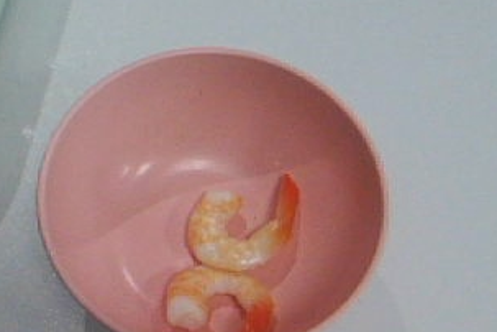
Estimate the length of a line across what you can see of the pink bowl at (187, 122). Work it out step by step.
Actual size: about 13.2 cm
Edge pixels: (95, 87), (328, 321)
Size in the image = sqrt((328 - 95)^2 + (321 - 87)^2) = 330 px
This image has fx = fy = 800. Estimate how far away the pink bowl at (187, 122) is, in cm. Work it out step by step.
Distance from the camera = focal length * actual size / size in the image = 800 * 13.2 / 330 = 32.0 cm
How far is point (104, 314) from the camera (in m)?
0.29
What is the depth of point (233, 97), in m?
0.35
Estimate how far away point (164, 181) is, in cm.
36.0
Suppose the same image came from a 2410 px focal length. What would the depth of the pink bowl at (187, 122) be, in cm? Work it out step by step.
Distance from the camera = focal length * actual size / size in the image = 2410 * 13.2 / 330 = 96.4 cm
